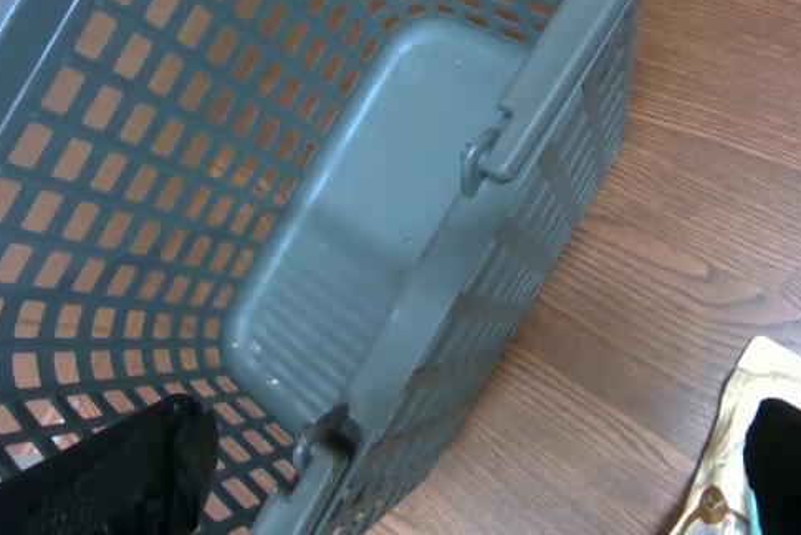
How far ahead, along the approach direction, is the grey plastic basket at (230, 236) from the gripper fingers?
The grey plastic basket at (230, 236): 0.327m.
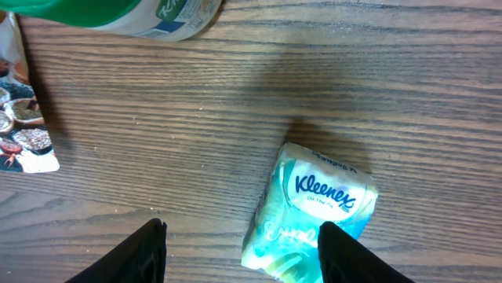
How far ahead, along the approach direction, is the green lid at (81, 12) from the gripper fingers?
The green lid at (81, 12): 0.009m.
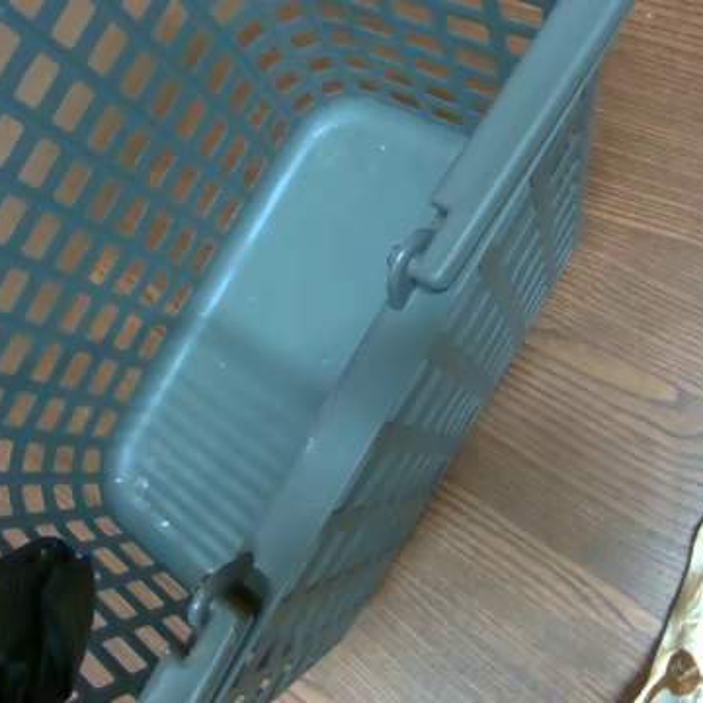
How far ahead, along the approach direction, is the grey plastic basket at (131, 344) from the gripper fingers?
The grey plastic basket at (131, 344): 0.336m.
